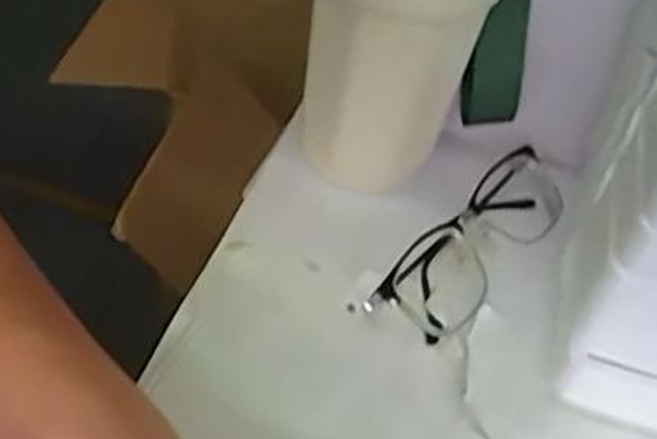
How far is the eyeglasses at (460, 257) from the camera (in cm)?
43.4
